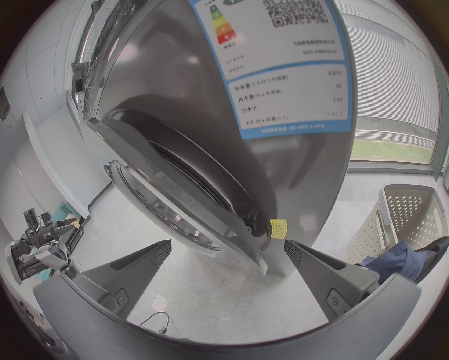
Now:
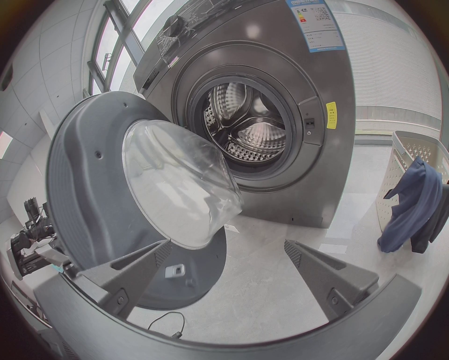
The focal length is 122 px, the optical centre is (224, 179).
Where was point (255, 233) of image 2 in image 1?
[217, 272]
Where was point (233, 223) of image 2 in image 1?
[198, 259]
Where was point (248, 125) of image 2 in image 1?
hidden
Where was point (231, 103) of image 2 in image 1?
hidden
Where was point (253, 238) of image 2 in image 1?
[214, 277]
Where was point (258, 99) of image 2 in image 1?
hidden
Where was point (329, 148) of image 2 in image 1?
[275, 249]
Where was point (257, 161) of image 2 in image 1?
hidden
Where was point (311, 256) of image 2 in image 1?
on the gripper
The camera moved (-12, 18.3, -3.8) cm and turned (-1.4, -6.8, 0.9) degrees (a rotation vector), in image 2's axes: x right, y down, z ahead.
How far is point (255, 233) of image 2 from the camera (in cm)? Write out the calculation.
Match in image 1: (217, 272)
Lens distortion: too large to triangulate
Depth by eye ≈ 56.7 cm
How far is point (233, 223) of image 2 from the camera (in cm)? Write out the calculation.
Match in image 1: (198, 259)
Lens distortion: too large to triangulate
Depth by eye ≈ 66.7 cm
